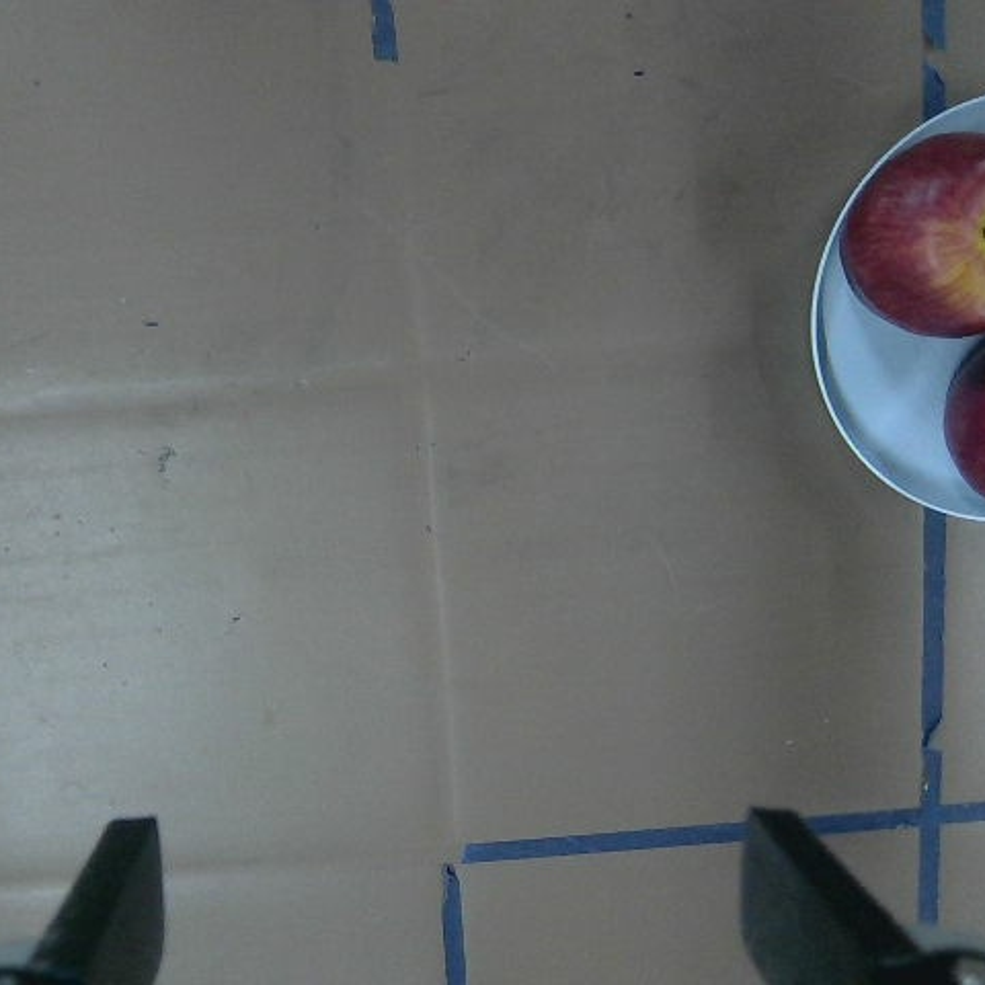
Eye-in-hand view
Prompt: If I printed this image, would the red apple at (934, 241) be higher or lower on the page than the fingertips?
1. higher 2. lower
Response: 1

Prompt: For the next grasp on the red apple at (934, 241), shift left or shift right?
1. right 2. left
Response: 1

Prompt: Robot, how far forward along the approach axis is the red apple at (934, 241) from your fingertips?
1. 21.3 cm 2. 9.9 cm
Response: 1

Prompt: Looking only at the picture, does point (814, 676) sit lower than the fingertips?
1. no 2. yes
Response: 1

